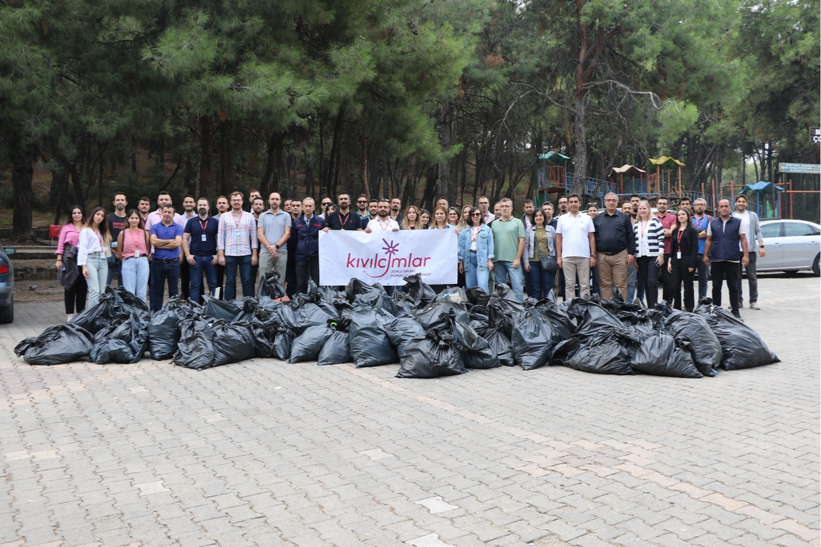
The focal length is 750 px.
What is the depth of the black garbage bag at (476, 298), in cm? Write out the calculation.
Edge pixels: (466, 294), (489, 294)
Actual span ≈ 30.6 cm
Span in the image = 489 − 466 = 23 px
Distance = focal length × actual span / span in the image = 750 × 30.6 / 23 = 997.8 cm
